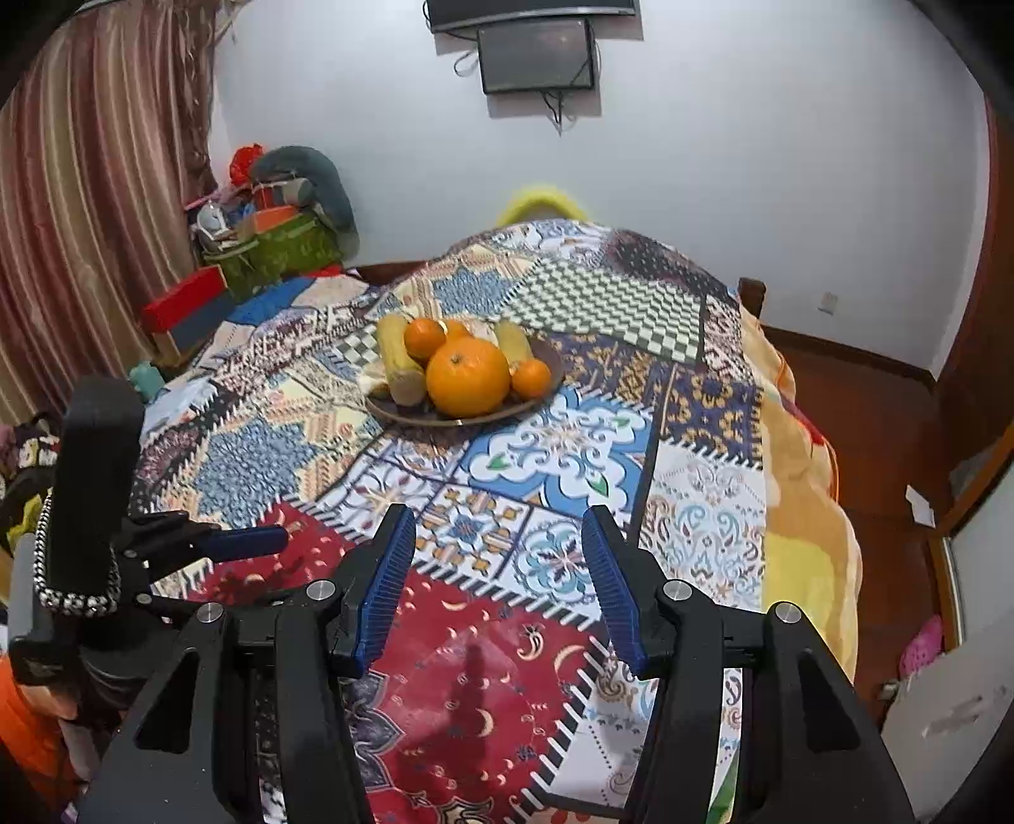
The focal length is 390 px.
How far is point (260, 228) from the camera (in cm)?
125.3
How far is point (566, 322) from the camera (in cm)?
46.4
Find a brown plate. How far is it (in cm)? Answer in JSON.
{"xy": [413, 416], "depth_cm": 32.9}
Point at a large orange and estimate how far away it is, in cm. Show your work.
Pixel: (466, 373)
Opposite edges: (426, 378), (509, 375)
Span in the image = sqrt((509 - 426)**2 + (378 - 375)**2) = 83 px
Actual span ~ 6.4 cm
Depth = focal length * actual span / span in the image = 390 * 6.4 / 83 = 30.1 cm
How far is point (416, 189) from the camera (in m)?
1.427
